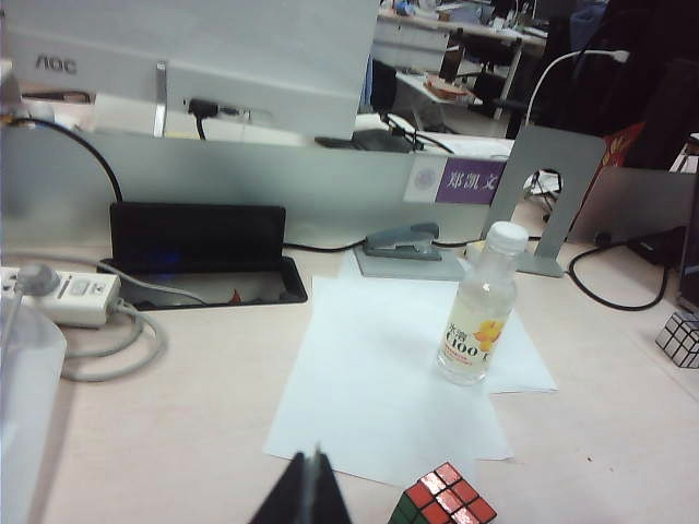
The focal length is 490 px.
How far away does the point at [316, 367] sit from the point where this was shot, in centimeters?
About 58.7 cm

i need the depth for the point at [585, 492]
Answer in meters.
About 0.509 m

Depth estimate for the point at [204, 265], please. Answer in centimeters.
About 72.4 cm

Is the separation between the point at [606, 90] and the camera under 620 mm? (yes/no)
No

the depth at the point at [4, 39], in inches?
About 29.2 in

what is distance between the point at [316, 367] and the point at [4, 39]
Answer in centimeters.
About 68.6 cm

